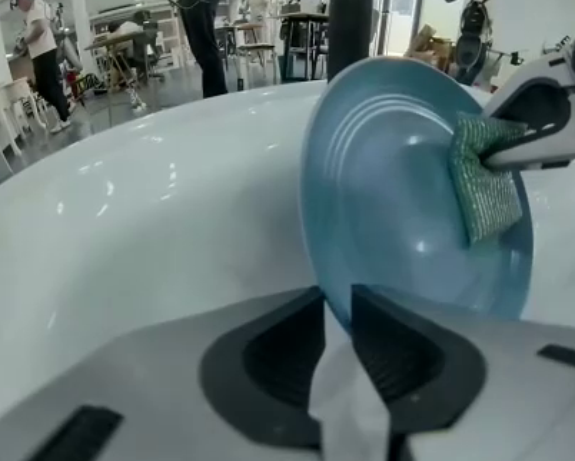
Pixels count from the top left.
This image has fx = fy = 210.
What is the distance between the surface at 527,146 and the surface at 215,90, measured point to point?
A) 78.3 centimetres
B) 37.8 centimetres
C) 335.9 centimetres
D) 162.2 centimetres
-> D
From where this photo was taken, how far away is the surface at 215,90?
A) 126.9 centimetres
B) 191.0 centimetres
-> A
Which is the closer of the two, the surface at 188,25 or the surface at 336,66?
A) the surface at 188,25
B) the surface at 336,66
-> B
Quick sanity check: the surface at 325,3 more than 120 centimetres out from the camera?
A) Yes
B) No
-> A
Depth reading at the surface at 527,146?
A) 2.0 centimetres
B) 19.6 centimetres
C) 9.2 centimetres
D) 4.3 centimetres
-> C
